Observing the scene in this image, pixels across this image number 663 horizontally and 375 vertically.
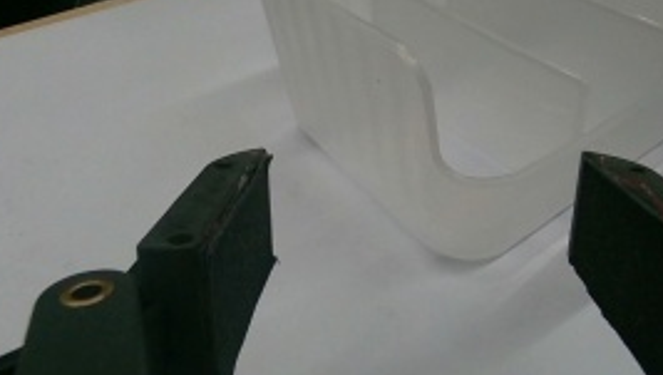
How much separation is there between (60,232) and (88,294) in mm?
184

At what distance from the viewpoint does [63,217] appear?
24.1 cm

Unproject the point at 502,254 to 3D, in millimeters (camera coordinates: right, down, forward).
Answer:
(66, 26, 205)

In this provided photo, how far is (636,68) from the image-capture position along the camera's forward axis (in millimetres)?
215

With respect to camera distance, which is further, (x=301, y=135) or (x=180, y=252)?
(x=301, y=135)

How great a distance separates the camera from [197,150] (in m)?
0.265

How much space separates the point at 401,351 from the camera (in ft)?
0.595

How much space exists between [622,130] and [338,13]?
0.115m

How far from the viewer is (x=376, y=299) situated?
0.647 feet

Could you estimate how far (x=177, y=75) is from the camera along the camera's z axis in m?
0.317

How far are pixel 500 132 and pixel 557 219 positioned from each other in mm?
43

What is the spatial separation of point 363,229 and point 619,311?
13.9 centimetres

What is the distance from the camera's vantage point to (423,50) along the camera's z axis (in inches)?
9.56

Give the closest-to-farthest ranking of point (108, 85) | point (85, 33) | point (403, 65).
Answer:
point (403, 65)
point (108, 85)
point (85, 33)

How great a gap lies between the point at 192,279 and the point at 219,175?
0.93 inches

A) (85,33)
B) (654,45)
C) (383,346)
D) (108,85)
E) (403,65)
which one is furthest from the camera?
(85,33)

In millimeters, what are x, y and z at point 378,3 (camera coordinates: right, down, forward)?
(23, -88, 253)

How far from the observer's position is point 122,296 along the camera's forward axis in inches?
2.70

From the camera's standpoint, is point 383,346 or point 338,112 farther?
point 338,112

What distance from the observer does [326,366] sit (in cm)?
18.0

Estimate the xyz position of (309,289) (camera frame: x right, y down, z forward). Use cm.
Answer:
(-0.8, 3.7, 20.3)

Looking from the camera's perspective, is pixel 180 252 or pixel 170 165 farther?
pixel 170 165

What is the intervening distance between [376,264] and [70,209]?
13.7 centimetres
